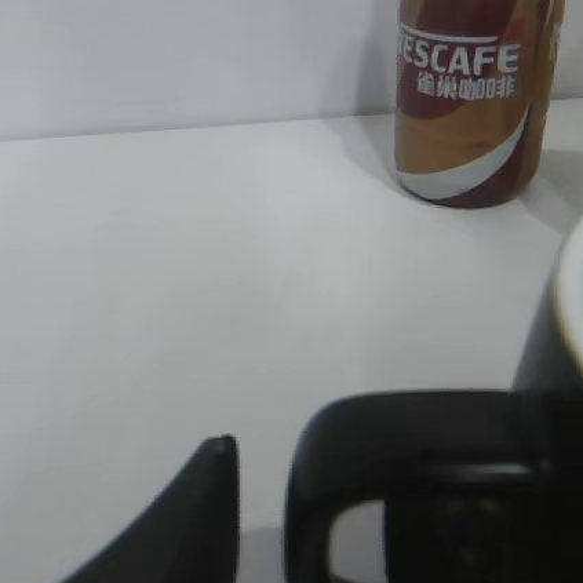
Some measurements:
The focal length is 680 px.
Q1. I need to know whether the bottle seen at <476, 58> is less than 99 mm from the hand's fingertips. Write 1 for yes and 0 for no.
A1. 0

